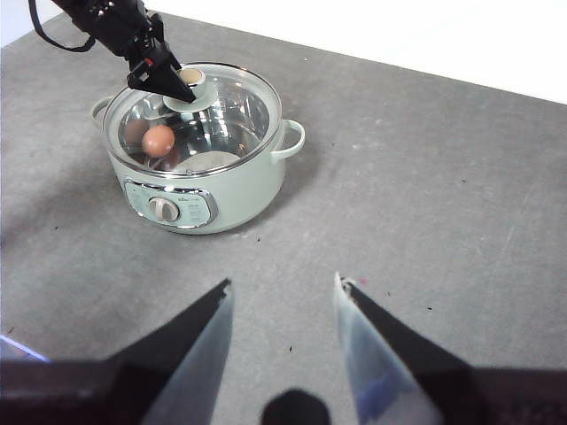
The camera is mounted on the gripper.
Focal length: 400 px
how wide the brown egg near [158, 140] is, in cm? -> About 4.6 cm
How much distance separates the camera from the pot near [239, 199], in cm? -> About 52.2 cm
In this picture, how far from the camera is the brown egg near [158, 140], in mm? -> About 585 mm
